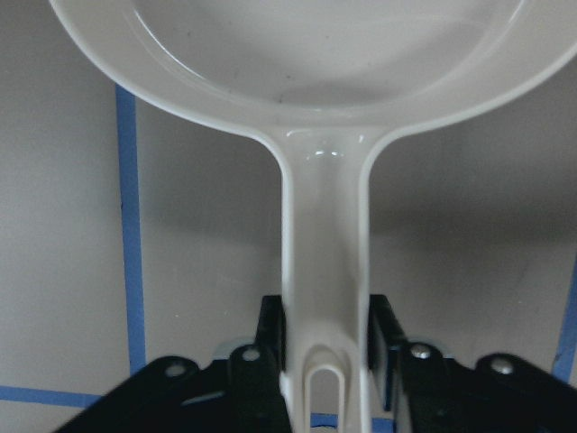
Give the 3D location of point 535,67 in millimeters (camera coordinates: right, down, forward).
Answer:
(89, -55, 156)

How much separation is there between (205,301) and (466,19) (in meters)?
0.18

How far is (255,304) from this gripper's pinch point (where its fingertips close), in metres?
0.08

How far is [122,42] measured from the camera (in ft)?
0.54

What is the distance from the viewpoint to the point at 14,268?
0.766 ft

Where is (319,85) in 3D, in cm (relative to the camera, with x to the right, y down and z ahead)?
(1.0, -5.6, 18.2)

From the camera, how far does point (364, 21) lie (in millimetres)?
175

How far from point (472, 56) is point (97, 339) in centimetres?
24.1

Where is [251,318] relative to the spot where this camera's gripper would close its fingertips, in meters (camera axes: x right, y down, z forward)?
(-0.036, 0.018, 0.073)

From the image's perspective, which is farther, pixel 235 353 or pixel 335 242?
pixel 335 242

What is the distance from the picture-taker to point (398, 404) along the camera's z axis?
0.11m

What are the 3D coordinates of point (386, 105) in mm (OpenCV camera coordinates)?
(39, -47, 180)

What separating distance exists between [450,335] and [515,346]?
3.6 cm

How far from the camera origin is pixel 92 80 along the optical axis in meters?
0.21

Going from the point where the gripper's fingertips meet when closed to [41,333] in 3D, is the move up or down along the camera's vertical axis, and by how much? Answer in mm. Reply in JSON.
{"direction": "down", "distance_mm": 29}

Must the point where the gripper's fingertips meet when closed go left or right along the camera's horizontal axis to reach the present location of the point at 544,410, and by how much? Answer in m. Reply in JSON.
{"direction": "right", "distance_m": 0.042}

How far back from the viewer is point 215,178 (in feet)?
0.71

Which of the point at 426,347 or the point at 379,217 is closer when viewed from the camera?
the point at 426,347

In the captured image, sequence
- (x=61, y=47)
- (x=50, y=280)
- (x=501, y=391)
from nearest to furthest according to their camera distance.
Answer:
(x=501, y=391) < (x=61, y=47) < (x=50, y=280)

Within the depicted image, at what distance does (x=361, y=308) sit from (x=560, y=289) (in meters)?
0.13

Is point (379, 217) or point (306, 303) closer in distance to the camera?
point (306, 303)

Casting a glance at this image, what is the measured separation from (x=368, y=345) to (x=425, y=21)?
13.3 cm

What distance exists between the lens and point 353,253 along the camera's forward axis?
15.6 cm

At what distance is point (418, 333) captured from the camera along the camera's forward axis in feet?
0.75

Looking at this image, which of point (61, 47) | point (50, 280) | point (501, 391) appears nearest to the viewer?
point (501, 391)

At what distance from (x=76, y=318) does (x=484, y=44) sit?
0.816 feet

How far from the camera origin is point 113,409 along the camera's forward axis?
8.8 cm
